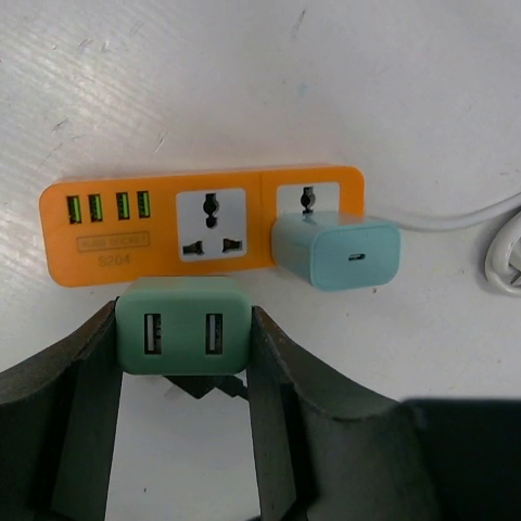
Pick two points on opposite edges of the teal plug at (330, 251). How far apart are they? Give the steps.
Actual size ≈ 5.7 cm
Edges: (271, 251), (399, 251)
Size in the image = 399 - 271 = 128 px
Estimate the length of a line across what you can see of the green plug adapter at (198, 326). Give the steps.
Actual size ≈ 4.0 cm
Edges: (116, 326), (250, 326)
Size in the image = 250 - 116 = 134 px
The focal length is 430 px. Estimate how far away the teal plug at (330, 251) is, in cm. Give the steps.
Depth = focal length · actual size / size in the image = 430 · 5.7 / 128 = 19.1 cm
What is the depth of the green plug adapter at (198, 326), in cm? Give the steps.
Depth = focal length · actual size / size in the image = 430 · 4.0 / 134 = 12.8 cm
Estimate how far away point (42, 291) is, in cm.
22.7
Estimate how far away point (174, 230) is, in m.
0.202
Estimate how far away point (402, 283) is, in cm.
27.0
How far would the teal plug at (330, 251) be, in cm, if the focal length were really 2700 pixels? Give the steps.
Depth = focal length · actual size / size in the image = 2700 · 5.7 / 128 = 120.2 cm
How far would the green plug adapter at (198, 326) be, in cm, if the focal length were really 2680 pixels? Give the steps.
Depth = focal length · actual size / size in the image = 2680 · 4.0 / 134 = 80.0 cm
